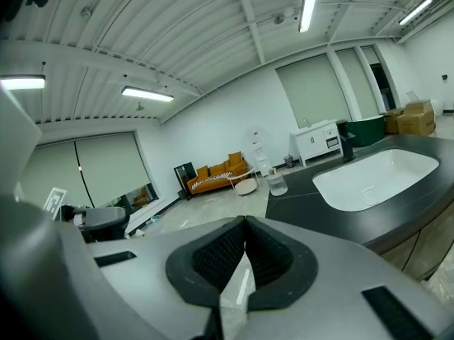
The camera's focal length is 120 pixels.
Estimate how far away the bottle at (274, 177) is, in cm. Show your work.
Physical span ~ 10.7 cm
Opposite edges: (271, 169), (280, 194)
Apparent span = sqrt((280 - 271)**2 + (194 - 169)**2) = 27 px
Distance from the camera = focal length * physical span / apparent span = 120 * 10.7 / 27 = 47.6 cm
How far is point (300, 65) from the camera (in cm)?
279.0
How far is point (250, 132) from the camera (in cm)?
318.0
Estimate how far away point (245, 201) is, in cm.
221.6
